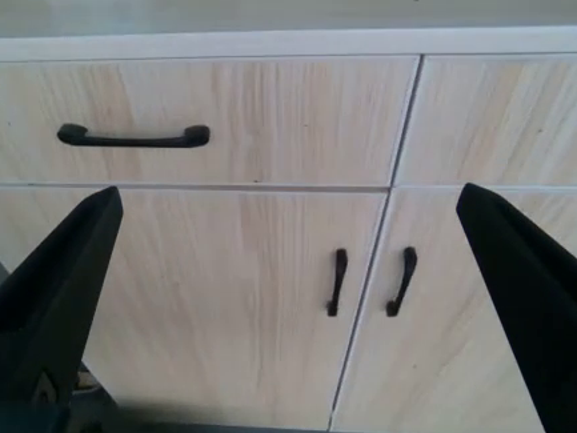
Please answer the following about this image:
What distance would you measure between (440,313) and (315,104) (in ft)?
1.069

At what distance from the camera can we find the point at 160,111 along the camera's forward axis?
0.335m

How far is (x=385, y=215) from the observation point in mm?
412

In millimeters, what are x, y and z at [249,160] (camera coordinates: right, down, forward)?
(-33, -47, 369)

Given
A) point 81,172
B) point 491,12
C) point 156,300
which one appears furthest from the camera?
point 156,300

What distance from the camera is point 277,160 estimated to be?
0.369m

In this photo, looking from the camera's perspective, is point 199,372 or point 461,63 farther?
point 199,372

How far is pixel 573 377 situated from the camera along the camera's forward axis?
0.081 m

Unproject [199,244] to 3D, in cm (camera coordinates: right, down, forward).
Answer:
(-9.3, 3.0, 45.2)

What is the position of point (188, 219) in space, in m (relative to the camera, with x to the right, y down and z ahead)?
(-0.098, 0.003, 0.425)

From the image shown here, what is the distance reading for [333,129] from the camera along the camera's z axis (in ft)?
1.136

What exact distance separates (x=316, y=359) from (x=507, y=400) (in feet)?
1.066

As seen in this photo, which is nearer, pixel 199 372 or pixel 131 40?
pixel 131 40

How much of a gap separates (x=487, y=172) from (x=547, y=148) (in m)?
0.045

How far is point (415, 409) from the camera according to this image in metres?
0.749

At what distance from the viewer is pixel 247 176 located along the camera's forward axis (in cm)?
38.2

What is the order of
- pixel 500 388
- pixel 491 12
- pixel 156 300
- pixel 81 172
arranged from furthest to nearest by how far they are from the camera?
1. pixel 500 388
2. pixel 156 300
3. pixel 81 172
4. pixel 491 12

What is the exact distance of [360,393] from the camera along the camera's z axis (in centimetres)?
71.0

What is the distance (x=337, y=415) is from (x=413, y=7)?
0.692 metres

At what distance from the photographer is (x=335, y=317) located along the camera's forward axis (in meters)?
0.545

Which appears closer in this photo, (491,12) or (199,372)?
(491,12)

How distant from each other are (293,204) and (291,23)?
161 millimetres

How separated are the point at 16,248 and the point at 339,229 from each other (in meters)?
0.359
